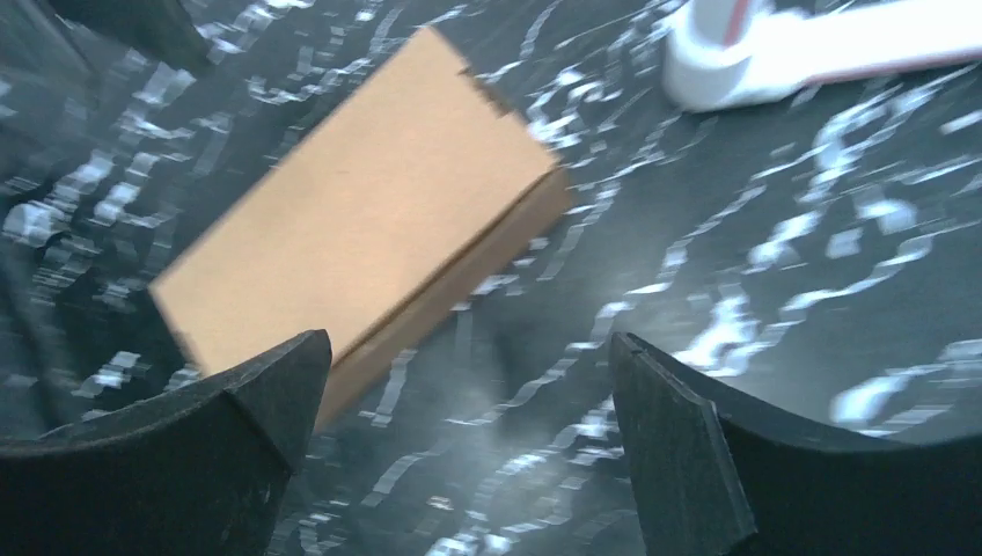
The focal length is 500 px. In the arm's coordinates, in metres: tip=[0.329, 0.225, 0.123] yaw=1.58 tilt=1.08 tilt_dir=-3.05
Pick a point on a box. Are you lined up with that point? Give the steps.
Box: at (410, 197)
Going straight down, the gripper lands at: (505, 358)
Error right in the picture ≈ -0.034 m
Error up in the picture ≈ 0.066 m
Picture right, in the arm's axes = (cos(yaw), sin(yaw)) = (cos(1.58), sin(1.58)) = (-0.009, 1.000)
Picture up, in the arm's axes = (-sin(yaw), cos(yaw)) = (-1.000, -0.009)
Move = error right · picture right + error up · picture up = -0.034 · (-0.009, 1.000) + 0.066 · (-1.000, -0.009) = (-0.066, -0.035) m
New position = tip + move = (0.329, 0.225) + (-0.066, -0.035) = (0.263, 0.190) m
Distance to move = √((-0.066)² + (-0.035)²) = 0.075 m
Lined up (within 0.02 m)? 0.075 ≥ 0.02, so no
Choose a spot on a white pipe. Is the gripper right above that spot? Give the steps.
White pipe: at (792, 51)
Going straight down, the gripper lands at: (505, 358)
Error right in the picture ≈ 0.136 m
Error up in the picture ≈ 0.131 m
Picture right, in the arm's axes = (cos(yaw), sin(yaw)) = (cos(1.58), sin(1.58)) = (-0.009, 1.000)
Picture up, in the arm's axes = (-sin(yaw), cos(yaw)) = (-1.000, -0.009)
Move = error right · picture right + error up · picture up = 0.136 · (-0.009, 1.000) + 0.131 · (-1.000, -0.009) = (-0.132, 0.135) m
New position = tip + move = (0.329, 0.225) + (-0.132, 0.135) = (0.197, 0.360) m
Distance to move = √((-0.132)² + 0.135²) = 0.189 m
Lined up (within 0.02 m)? 0.189 ≥ 0.02, so no
